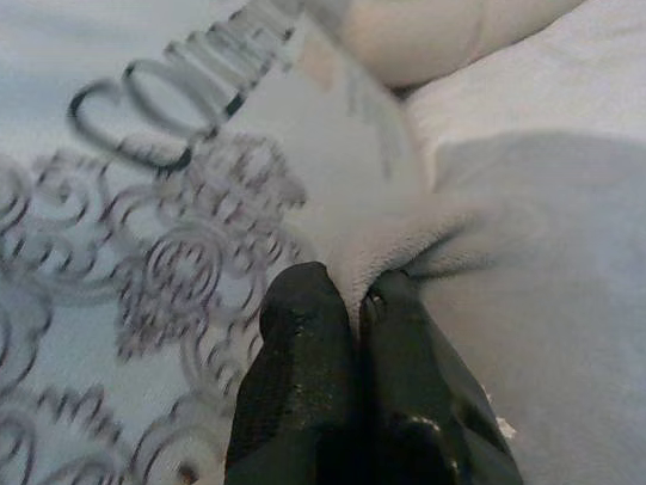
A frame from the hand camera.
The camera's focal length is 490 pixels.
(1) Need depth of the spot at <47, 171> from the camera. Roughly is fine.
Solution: It's roughly 6 inches from the lens.
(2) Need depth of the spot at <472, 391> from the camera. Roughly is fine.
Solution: It's roughly 3 inches from the lens.
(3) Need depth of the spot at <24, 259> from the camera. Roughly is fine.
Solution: It's roughly 5 inches from the lens.
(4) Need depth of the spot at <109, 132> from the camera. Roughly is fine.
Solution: It's roughly 7 inches from the lens.
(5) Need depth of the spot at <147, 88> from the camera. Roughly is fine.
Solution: It's roughly 8 inches from the lens.
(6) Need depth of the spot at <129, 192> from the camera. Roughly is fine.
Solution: It's roughly 7 inches from the lens.
